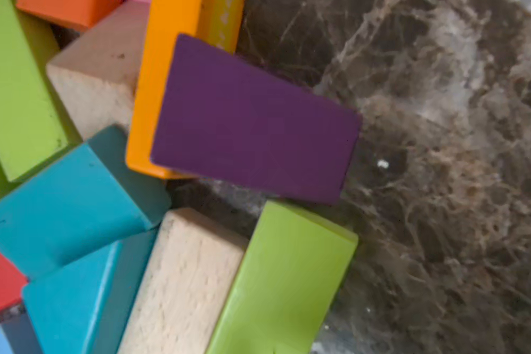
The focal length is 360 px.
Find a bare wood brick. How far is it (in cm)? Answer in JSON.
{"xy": [178, 305], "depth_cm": 12.0}
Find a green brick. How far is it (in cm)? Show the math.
Pixel: (276, 307)
Endpoints: (231, 290), (319, 328)
Size in pixels = sqrt((319 - 231)^2 + (328 - 290)^2) = 96 px
Real size ≈ 3.0 cm
Distance = focal length * real size / size in pixels = 360 * 3.0 / 96 = 11.2 cm
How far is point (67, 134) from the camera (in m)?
0.122
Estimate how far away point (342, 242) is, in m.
0.106
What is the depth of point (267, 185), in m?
0.103
